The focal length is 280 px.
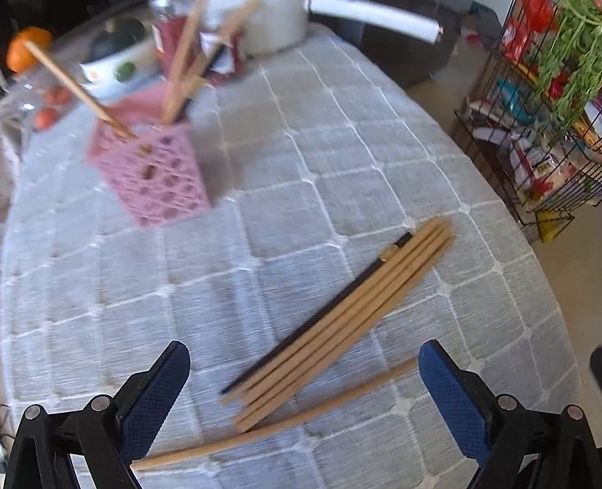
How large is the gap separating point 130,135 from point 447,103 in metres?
1.120

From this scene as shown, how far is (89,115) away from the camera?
311 millimetres

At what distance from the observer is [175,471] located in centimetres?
13.9

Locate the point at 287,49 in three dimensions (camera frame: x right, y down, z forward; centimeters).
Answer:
(-2.3, -32.5, 38.7)

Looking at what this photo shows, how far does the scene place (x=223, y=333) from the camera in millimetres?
194

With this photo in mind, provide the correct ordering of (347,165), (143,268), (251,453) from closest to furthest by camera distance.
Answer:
(251,453) → (143,268) → (347,165)

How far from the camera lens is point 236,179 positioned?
260 mm

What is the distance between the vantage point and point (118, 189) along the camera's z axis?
0.174 meters

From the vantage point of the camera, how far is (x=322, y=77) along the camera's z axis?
0.352 m

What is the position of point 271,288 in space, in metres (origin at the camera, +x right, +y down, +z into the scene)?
(-0.022, 0.034, 0.212)

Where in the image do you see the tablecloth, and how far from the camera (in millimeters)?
(306,182), 261 millimeters

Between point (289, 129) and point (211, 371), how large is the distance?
0.252 metres

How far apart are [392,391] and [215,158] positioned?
0.876 feet

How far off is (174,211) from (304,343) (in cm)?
15.3

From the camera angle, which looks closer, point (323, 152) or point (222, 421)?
point (222, 421)

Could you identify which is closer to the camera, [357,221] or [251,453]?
[251,453]

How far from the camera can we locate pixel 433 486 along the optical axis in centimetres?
13.5

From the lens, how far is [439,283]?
8.51 inches
